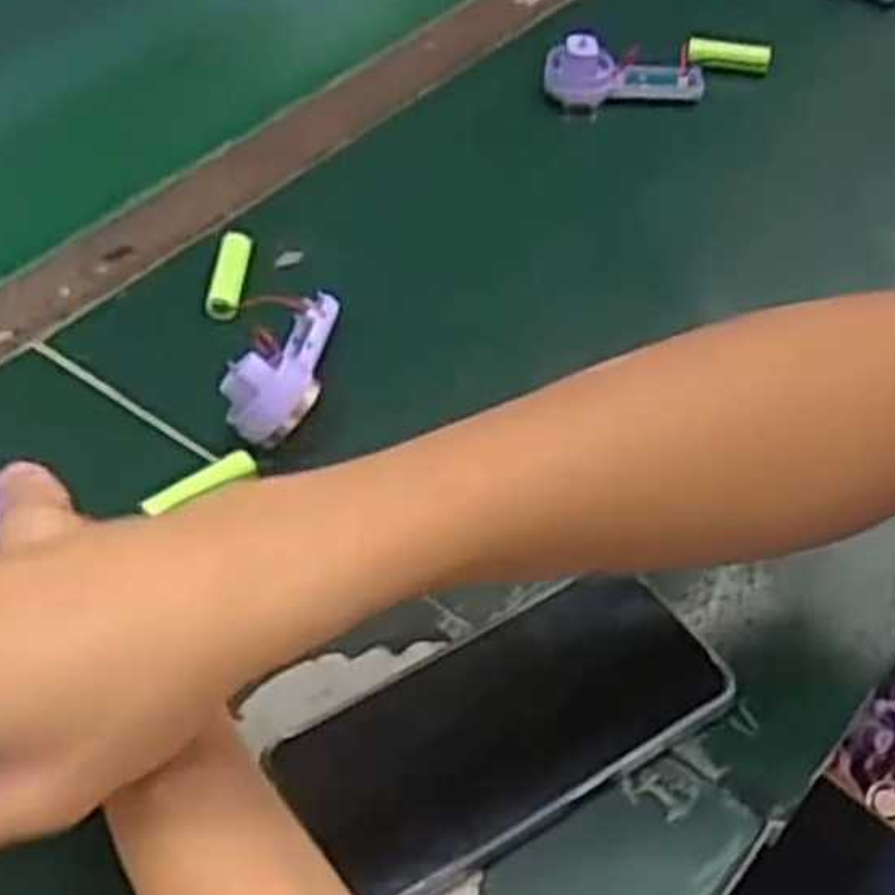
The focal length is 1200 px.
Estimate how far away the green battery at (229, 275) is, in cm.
57.9
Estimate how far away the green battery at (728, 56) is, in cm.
74.3
